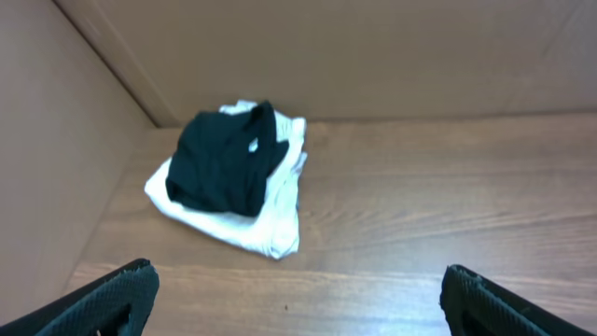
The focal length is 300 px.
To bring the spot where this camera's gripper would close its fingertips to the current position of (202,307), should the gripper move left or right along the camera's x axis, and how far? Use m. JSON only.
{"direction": "left", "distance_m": 0.168}

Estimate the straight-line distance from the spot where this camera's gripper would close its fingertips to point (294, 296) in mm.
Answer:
464

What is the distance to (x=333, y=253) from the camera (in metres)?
0.557

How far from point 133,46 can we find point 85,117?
0.184 m

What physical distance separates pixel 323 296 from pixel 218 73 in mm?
496

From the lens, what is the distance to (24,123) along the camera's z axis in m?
0.515

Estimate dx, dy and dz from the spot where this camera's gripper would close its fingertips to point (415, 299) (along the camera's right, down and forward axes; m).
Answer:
(0.191, 0.180, 0.399)

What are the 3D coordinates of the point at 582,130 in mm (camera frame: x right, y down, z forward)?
(617, -84, 654)

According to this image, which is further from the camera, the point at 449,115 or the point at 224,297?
the point at 449,115

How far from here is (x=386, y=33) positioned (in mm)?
542

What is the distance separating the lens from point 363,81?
0.644 m

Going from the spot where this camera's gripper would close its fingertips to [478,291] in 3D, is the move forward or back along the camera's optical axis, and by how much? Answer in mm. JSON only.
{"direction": "back", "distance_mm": 18}

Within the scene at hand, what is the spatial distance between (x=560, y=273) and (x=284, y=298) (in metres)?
0.455

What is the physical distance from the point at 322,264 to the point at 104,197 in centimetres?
52.1

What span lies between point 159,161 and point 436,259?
0.658m

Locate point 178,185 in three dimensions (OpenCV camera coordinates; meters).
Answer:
(-0.220, 0.030, 0.551)

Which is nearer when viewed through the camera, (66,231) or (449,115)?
(66,231)

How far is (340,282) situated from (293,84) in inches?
16.42

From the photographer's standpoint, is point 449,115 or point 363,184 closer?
point 363,184

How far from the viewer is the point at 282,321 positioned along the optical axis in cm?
49.9

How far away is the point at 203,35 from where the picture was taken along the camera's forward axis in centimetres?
57.3

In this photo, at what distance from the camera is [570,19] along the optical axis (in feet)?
1.641

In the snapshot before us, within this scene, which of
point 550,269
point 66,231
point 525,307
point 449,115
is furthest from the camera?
point 449,115

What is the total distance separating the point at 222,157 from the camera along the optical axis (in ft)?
1.899

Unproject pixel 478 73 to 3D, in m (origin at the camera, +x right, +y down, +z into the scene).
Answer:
(0.362, -0.192, 0.606)

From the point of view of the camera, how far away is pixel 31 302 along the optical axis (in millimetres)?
533

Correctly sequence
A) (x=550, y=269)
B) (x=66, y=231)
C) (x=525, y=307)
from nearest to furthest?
(x=525, y=307) → (x=550, y=269) → (x=66, y=231)
